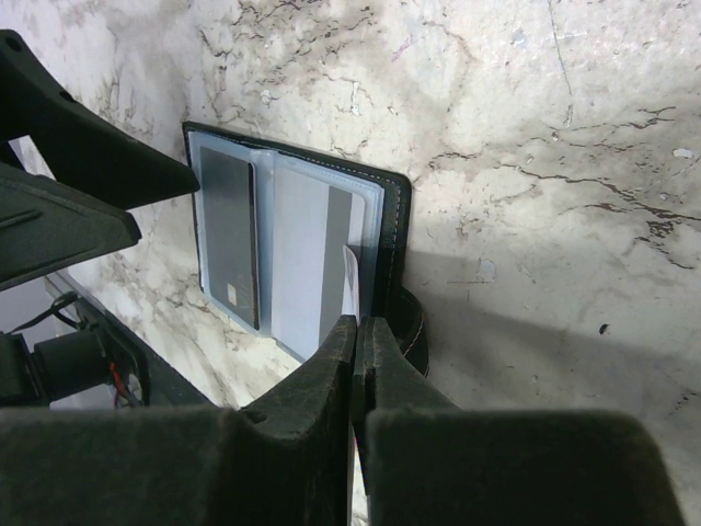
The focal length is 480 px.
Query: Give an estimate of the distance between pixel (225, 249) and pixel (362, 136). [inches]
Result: 4.3 inches
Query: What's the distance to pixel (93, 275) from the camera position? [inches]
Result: 20.8 inches
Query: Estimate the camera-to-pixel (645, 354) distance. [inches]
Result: 4.7 inches
